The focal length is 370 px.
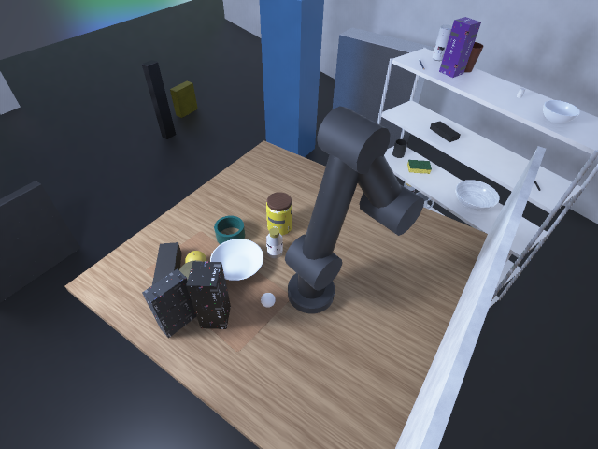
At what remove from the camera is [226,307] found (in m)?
0.962

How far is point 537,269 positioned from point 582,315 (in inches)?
12.61

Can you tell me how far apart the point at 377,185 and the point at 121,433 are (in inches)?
59.17

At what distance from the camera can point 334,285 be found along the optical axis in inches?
40.91

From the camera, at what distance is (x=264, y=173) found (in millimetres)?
1441

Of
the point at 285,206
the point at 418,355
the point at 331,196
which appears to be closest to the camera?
the point at 331,196

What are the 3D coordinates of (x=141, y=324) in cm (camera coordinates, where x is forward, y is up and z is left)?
(98.0, -26.6, 42.0)

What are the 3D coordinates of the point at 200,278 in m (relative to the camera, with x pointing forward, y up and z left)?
(0.846, -0.124, 0.227)

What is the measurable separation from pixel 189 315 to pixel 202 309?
0.294 ft

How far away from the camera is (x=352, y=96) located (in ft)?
8.942

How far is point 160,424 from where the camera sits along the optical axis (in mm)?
1550

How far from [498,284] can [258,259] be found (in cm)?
126.1

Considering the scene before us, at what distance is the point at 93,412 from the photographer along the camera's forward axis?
5.168ft

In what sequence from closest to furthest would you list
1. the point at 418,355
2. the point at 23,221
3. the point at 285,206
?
the point at 418,355 → the point at 285,206 → the point at 23,221

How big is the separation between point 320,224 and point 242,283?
0.364m

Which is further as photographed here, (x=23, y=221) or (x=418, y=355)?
(x=23, y=221)

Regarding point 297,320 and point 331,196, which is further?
point 297,320

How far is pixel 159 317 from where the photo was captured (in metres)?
0.879

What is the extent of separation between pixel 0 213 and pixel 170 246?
4.043 ft

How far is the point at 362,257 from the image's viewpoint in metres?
1.155

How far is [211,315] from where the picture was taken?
3.033 ft

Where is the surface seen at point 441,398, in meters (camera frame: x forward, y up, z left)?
(0.533, -0.253, -0.207)

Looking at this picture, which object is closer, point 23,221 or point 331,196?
point 331,196
